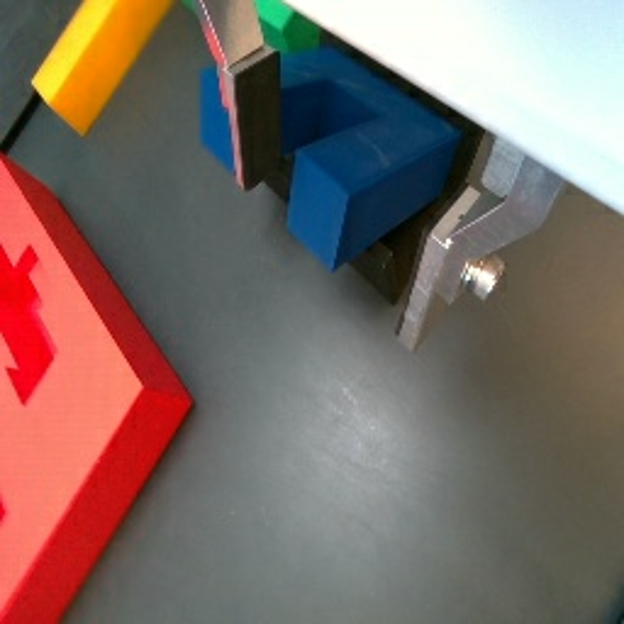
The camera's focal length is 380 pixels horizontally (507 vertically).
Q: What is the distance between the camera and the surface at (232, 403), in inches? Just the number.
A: 9.8
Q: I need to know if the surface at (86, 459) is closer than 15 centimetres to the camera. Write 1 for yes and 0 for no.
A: 0
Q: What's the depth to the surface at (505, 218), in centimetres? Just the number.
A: 9.6
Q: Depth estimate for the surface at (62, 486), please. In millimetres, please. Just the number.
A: 212
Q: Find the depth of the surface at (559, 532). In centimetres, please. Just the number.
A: 18.2
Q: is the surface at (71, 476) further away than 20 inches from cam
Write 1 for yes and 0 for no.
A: 0
